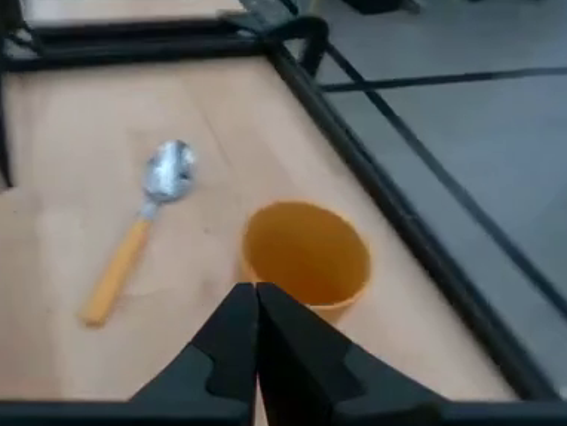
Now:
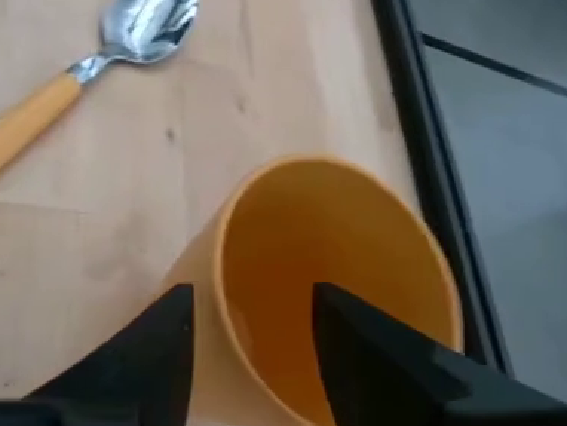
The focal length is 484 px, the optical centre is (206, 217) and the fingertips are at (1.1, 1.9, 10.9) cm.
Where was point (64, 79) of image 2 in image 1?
[137, 222]
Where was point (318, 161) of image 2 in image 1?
[275, 204]
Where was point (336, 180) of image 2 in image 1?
[288, 212]
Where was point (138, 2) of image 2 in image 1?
[158, 166]
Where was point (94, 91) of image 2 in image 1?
[155, 223]
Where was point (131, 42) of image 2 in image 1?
[163, 188]
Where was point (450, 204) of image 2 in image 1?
[395, 203]
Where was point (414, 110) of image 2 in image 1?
[351, 155]
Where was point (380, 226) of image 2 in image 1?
[322, 229]
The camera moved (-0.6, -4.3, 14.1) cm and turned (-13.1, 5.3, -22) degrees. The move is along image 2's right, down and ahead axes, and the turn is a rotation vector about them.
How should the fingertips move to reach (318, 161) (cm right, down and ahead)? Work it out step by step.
In image 1: (275, 204)
Lens distortion: small
Without the rotation = (275, 204) rotated by (13.1, -5.3, 22) degrees = (253, 113)
Parallax in x = 253 − 318 = -65 px
Pixels from centre = 253 − 206 = 47 px
Depth = (focal length × move right − pixels from centre × move ahead) / parallax = (484 × (-0.6) − 47 × 14.1) / (-65) = (-290.4 − 662.7) / (-65) = -953.1 / (-65) = 14.7 cm
Right of the camera = (x − centre x) × depth / focal length = (318 − 206) × 14.7 / 484 = 3.4 cm
Down from the camera = (y − centre y) × depth / focal length = (161 − 217) × 14.7 / 484 = -1.7 cm
Offset = (right, down, depth) − fingertips = (3.4, -1.7, 14.7) − (1.1, 1.9, 10.9) = (2.3, -3.6, 3.8) cm
Would closing now pinch that exact spot? no
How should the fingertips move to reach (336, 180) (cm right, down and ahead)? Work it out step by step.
In image 1: (288, 212)
Lens distortion: small
Without the rotation = (288, 212) rotated by (13.1, -5.3, 22) degrees = (262, 126)
Parallax in x = 262 − 336 = -74 px
Pixels from centre = 262 − 206 = 56 px
Depth = (focal length × move right − pixels from centre × move ahead) / parallax = (484 × (-0.6) − 56 × 14.1) / (-74) = (-290.4 − 789.6) / (-74) = -1080 / (-74) = 14.6 cm
Right of the camera = (x − centre x) × depth / focal length = (336 − 206) × 14.6 / 484 = 3.9 cm
Down from the camera = (y − centre y) × depth / focal length = (180 − 217) × 14.6 / 484 = -1.1 cm
Offset = (right, down, depth) − fingertips = (3.9, -1.1, 14.6) − (1.1, 1.9, 10.9) = (2.8, -3.0, 3.7) cm
Would closing now pinch that exact spot? no
